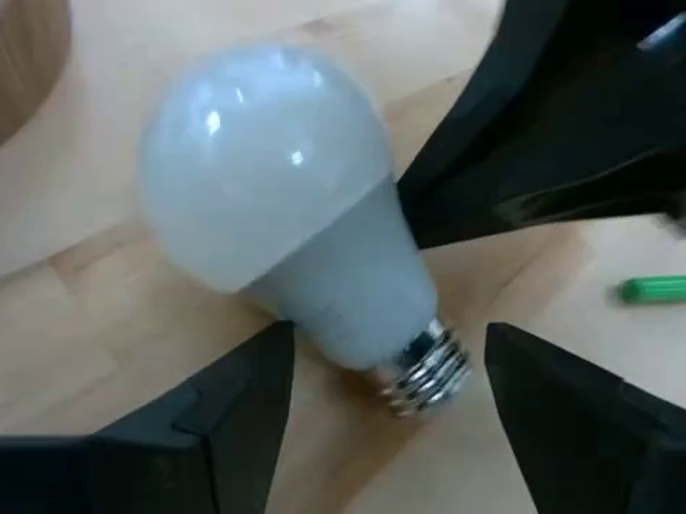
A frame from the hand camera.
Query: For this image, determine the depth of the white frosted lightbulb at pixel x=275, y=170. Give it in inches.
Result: 3.6 inches
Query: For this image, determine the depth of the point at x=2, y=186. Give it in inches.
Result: 4.5 inches
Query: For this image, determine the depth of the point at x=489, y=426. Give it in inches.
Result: 5.0 inches
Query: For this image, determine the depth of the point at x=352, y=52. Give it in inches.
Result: 6.9 inches
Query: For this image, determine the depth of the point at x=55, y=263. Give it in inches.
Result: 4.3 inches
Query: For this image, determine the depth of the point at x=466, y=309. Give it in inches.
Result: 5.5 inches
